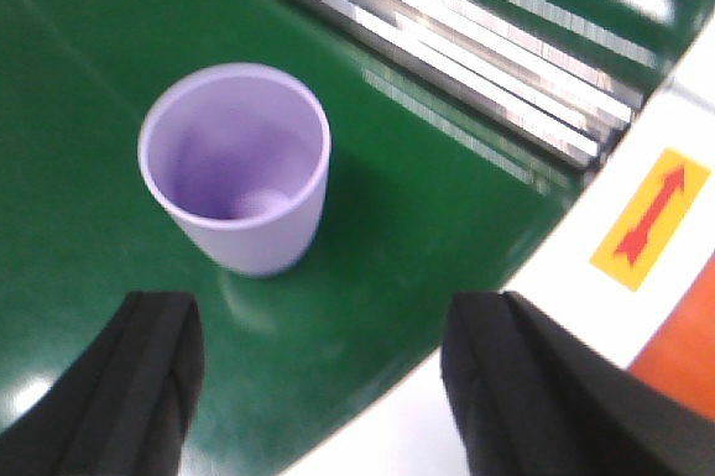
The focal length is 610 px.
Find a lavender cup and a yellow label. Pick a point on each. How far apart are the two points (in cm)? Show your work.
Lavender cup: pixel (235, 170), depth ≈ 31.8 cm
Yellow label: pixel (647, 220), depth ≈ 28.7 cm
Gap in the image plane ≈ 19.8 cm
Depth gap = 31.8 − 28.7 = 3.1 cm
Straight-line distance = √(gap in the image plane² + depth gap²) = √(19.8² + 3.1²) = 20.0 cm
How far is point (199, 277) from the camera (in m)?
0.325
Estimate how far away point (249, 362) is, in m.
0.304
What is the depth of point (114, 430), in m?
0.072
